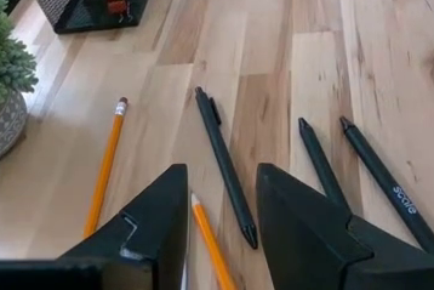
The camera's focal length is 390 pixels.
**Question:** Would you say the orange pencil located at <218, 265> is less than 35 centimetres from the gripper's fingertips?
**Answer:** yep

